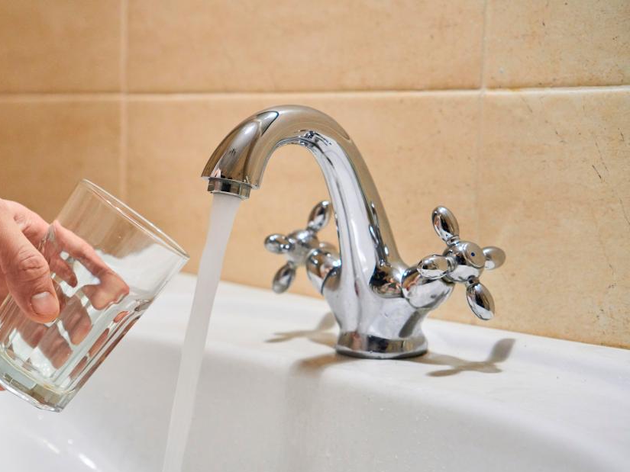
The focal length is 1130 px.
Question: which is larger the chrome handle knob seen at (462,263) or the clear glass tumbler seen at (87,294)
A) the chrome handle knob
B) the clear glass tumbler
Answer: B)

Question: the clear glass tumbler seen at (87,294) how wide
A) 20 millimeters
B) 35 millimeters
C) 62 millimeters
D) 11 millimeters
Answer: C)

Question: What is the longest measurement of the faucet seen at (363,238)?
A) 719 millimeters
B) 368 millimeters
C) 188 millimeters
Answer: C)

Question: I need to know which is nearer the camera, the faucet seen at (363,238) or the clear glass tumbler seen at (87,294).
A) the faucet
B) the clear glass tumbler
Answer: B)

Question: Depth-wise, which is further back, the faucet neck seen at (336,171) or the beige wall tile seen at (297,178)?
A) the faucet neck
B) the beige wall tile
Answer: B)

